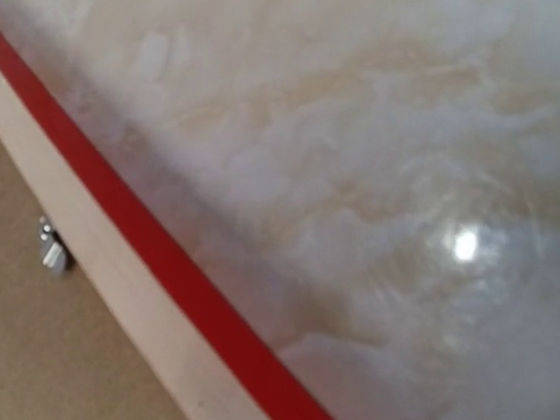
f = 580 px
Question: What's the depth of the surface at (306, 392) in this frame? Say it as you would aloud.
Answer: twelve centimetres

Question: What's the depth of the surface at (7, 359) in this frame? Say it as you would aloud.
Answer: seventeen centimetres

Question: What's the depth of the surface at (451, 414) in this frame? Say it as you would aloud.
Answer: eleven centimetres

